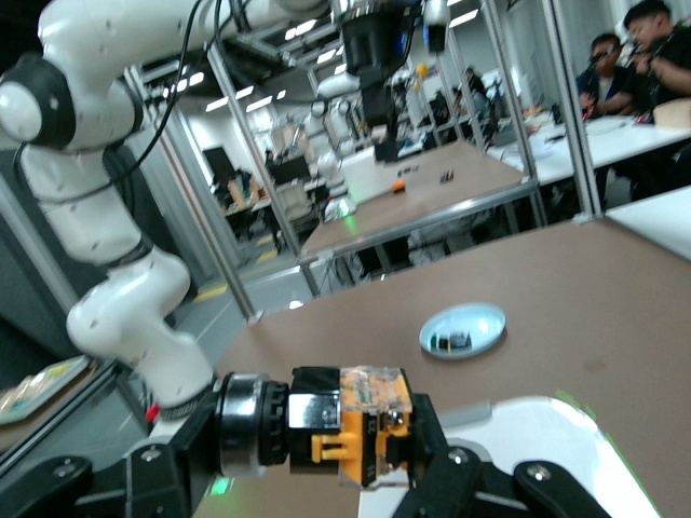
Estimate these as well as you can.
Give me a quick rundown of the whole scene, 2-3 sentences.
A wrist or gripper camera looks over a brown tabletop in a lab or workshop, with a white robot arm on the left and black gripper fingers in the foreground. A light blue dish with a small part in it sits on the table, near a white rounded object. Behind the metal frame there are more workstations, another robot arm and a couple of people at a white table.
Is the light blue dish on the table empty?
No, there's a small part in it.
Which has more distance from the camera: the orange switch at 351,424 or the point at 545,437?
the point at 545,437
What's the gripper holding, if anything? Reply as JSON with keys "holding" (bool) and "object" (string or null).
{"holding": true, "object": "black and yellow-orange electrical switch-like part with a clear section and a silver collar"}
